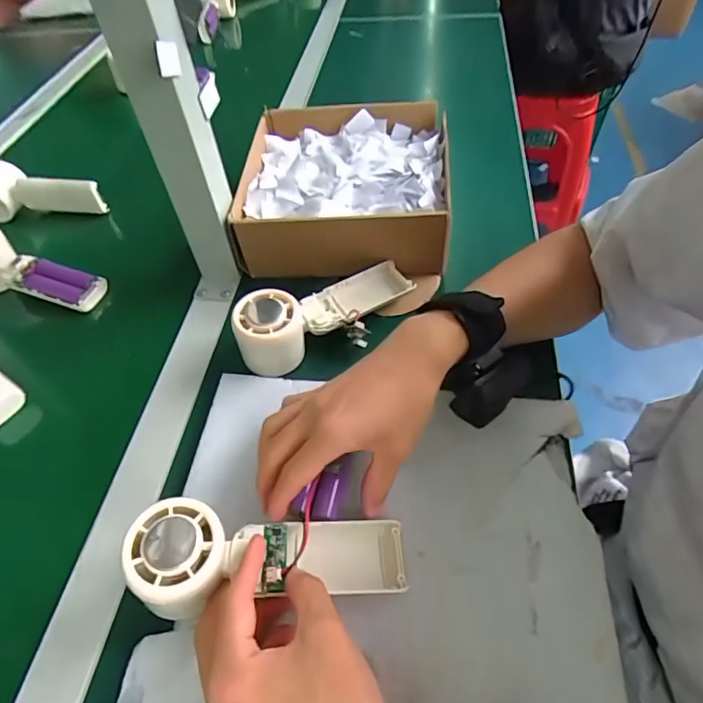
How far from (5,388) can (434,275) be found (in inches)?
15.67

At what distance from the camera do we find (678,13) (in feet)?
4.447

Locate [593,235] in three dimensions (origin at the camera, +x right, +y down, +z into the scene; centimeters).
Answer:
(18.6, -9.0, 37.7)

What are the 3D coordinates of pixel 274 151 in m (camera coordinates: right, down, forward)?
(-0.087, -0.226, 0.532)

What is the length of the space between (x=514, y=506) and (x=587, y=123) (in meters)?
1.298

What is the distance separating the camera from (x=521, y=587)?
0.983ft

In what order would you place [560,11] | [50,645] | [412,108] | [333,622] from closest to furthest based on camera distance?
[333,622], [50,645], [412,108], [560,11]

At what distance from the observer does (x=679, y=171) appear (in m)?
0.295

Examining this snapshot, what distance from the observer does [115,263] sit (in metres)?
0.634

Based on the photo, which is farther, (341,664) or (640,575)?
(640,575)

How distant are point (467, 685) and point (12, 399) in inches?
15.89

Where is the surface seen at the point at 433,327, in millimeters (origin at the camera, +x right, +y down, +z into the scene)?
(56, -17, 330)

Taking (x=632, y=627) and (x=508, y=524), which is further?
(x=632, y=627)

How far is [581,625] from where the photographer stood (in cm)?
28.7

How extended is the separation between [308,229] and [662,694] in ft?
1.424

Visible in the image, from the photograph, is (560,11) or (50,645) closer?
(50,645)

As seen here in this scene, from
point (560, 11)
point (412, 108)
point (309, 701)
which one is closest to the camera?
point (309, 701)

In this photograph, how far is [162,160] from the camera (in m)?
0.386

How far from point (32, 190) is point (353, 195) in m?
0.404

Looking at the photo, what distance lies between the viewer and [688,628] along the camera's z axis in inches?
11.50

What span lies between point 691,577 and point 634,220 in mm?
223

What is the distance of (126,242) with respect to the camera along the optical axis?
0.617 meters

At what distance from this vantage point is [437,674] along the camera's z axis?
0.909 feet
